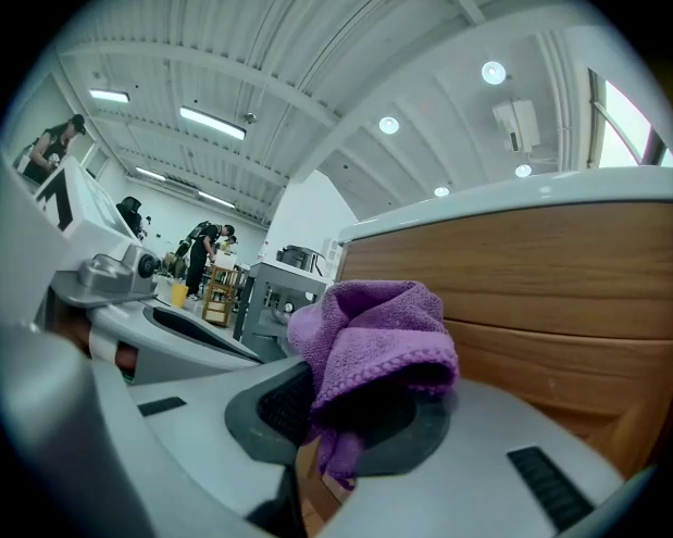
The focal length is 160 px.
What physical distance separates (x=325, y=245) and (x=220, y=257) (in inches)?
103.47

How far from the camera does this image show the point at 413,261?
123 millimetres

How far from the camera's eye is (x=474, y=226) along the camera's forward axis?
8.9cm

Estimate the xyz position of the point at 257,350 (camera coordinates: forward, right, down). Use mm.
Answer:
(1003, -553, 563)

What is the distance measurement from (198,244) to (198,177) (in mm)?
2601

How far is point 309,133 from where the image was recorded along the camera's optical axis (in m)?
2.16

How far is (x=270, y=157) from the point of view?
8.948 feet

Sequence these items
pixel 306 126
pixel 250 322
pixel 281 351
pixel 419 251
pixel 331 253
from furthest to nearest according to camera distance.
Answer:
1. pixel 331 253
2. pixel 306 126
3. pixel 281 351
4. pixel 250 322
5. pixel 419 251

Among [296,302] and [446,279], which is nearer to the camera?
[446,279]

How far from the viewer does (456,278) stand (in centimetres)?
9.2

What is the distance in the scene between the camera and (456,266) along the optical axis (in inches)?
3.71

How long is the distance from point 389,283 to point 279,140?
10.843 feet

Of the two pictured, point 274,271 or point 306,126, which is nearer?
point 274,271

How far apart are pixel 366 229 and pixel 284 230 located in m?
3.22

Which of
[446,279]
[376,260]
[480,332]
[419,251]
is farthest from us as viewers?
[376,260]

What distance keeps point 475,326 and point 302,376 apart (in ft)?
0.33

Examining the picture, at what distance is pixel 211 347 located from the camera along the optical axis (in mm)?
78

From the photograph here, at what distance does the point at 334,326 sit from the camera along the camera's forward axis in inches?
3.51

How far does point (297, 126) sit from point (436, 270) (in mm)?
3011

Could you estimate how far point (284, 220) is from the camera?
3.12 meters

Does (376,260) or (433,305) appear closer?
(433,305)

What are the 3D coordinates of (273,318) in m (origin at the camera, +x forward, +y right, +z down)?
(1.051, -0.431, 0.339)

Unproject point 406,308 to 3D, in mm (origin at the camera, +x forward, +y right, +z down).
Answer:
(84, 38, 21)
